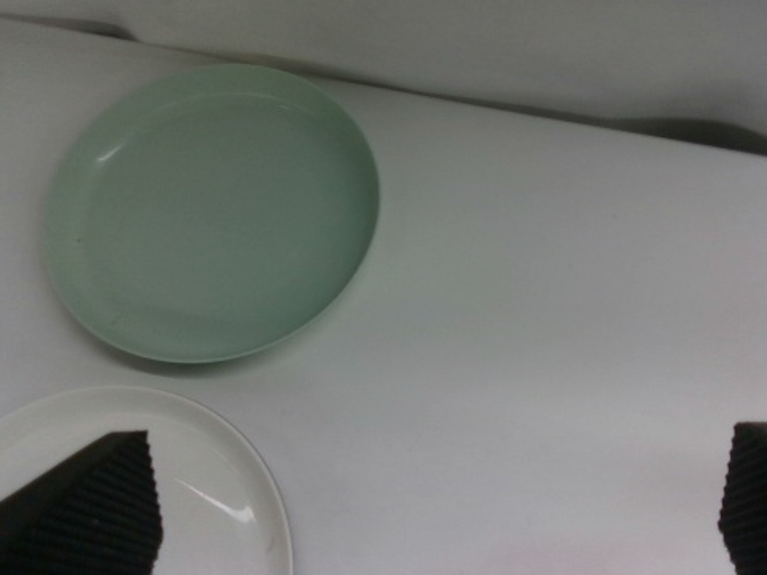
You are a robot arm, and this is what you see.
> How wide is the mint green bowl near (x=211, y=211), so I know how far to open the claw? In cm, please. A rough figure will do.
Just about 20 centimeters.
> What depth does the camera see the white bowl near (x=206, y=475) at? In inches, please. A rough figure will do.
15 inches from the camera.
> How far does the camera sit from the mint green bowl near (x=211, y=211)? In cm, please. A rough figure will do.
The mint green bowl near (x=211, y=211) sits about 44 centimeters away.
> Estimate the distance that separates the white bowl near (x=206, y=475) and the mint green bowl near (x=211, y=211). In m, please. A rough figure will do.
Best guess: 0.16 meters.
